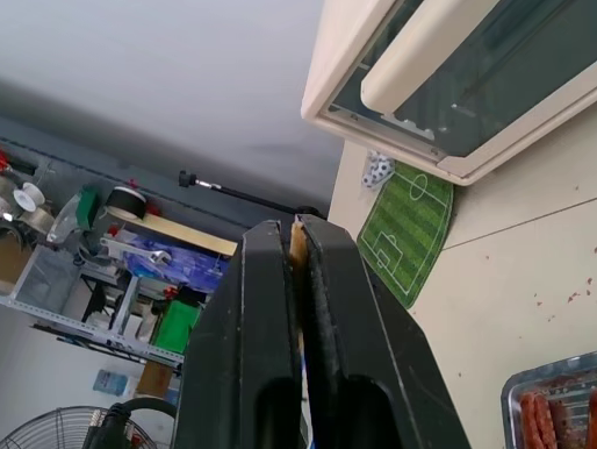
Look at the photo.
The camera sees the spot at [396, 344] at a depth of 0.065 metres.
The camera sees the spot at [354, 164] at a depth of 0.840 metres.
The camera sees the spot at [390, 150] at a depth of 0.443 metres.
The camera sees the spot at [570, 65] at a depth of 0.317 metres.
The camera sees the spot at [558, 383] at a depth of 0.305 metres.
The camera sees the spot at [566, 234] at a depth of 0.345 metres.
